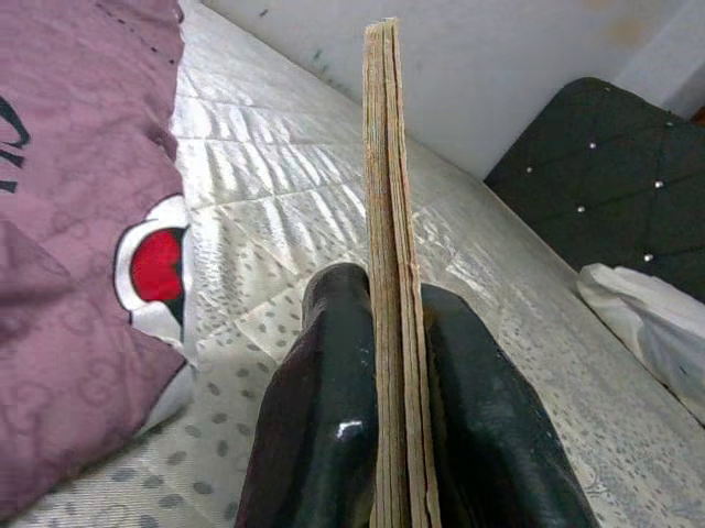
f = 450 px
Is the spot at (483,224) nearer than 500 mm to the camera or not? No
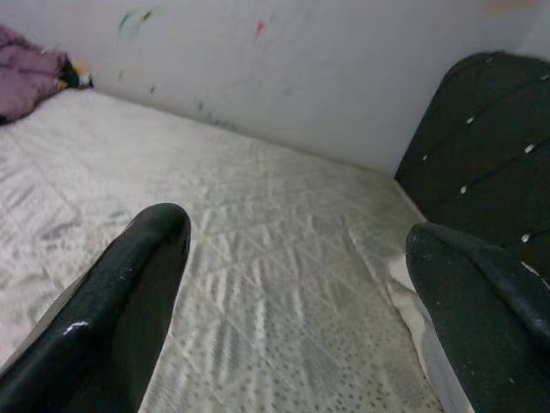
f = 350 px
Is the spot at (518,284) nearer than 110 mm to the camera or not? Yes
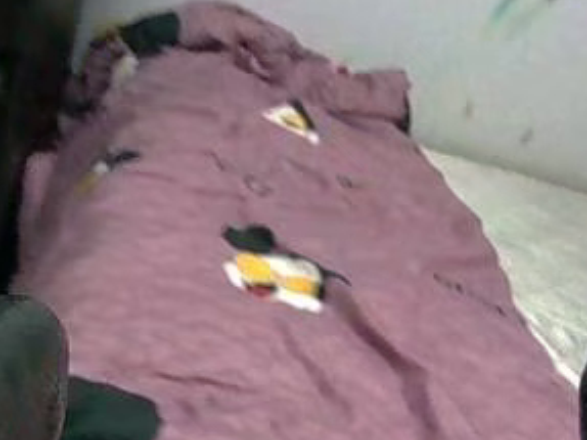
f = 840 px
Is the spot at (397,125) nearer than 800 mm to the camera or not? No
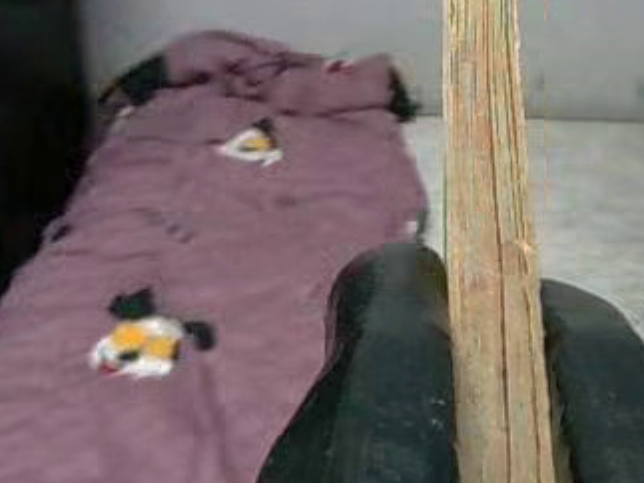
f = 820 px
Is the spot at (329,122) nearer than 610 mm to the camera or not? No
